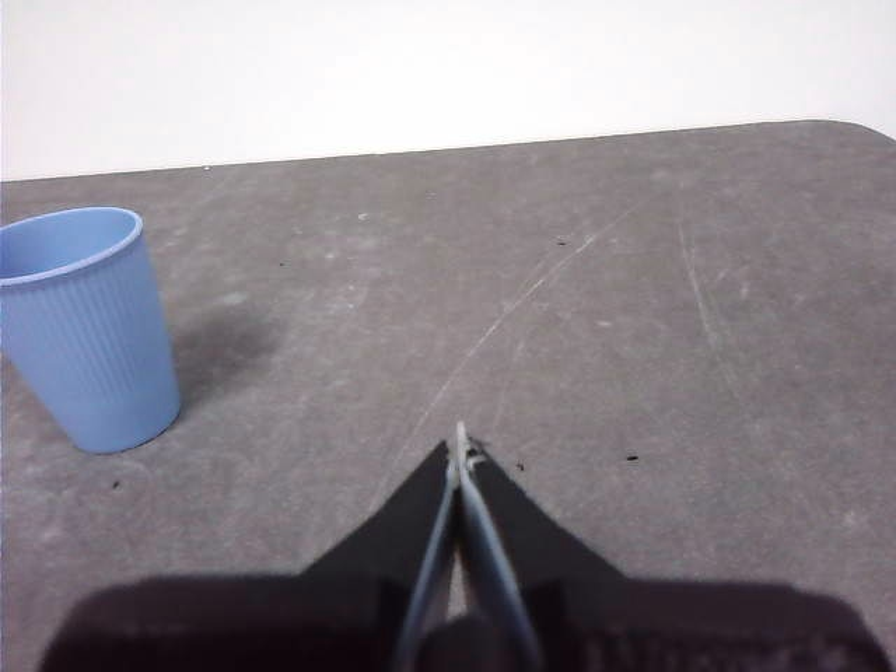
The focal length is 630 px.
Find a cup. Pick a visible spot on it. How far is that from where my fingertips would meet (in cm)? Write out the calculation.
Where the fingertips would meet: pixel (458, 455), depth ≈ 13.4 cm
Cup: pixel (83, 329), depth ≈ 28.1 cm
Ahead = object depth - fingertip depth = 28.1 - 13.4 = 14.7 cm
Right of the fingertips ≈ -16.6 cm
Down from the fingertips ≈ -2.8 cm
Distance = √(ahead² + right² + down²) = √(14.7² + (-16.6)² + (-2.8)²) = 22.3 cm
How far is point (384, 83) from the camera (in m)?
0.682
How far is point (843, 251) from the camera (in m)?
0.447
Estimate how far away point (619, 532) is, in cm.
25.9
